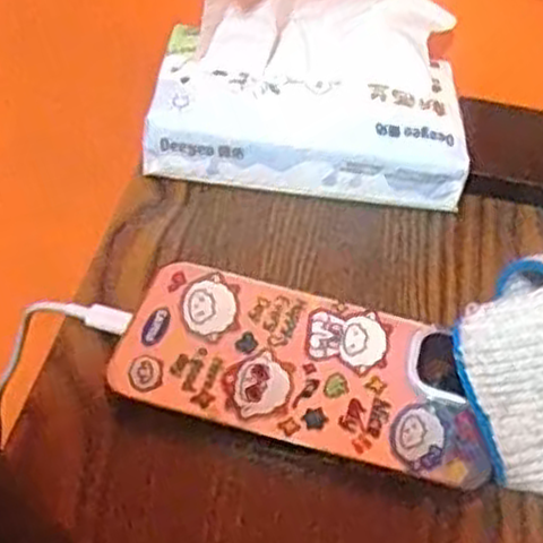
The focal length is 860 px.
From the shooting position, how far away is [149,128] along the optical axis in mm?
384

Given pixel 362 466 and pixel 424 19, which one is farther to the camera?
pixel 424 19

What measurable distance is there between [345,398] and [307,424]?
0.71 inches

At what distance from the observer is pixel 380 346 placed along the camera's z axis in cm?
34.2

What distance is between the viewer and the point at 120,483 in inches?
11.95

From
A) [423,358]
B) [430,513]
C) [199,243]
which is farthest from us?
[199,243]

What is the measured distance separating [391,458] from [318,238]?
0.389ft

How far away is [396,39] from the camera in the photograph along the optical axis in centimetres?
40.2

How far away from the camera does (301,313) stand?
351 millimetres

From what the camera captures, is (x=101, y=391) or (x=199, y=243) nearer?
(x=101, y=391)

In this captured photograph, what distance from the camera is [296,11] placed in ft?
1.316

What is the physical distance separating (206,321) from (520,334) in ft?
0.395

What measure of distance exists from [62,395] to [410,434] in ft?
0.419

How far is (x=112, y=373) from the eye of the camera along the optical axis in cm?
32.7

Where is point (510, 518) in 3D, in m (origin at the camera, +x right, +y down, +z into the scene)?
(0.084, 0.087, 0.307)

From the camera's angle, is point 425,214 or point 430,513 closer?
point 430,513

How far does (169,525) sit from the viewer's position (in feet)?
0.964

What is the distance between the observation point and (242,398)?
32.2 cm

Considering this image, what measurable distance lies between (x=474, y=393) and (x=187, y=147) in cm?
17.0

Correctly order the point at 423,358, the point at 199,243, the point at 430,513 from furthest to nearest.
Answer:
1. the point at 199,243
2. the point at 423,358
3. the point at 430,513

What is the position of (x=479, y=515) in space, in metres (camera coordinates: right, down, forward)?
(0.073, 0.085, 0.307)

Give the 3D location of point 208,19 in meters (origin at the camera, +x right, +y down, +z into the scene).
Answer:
(-0.029, -0.114, 0.386)

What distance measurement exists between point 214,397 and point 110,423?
38mm
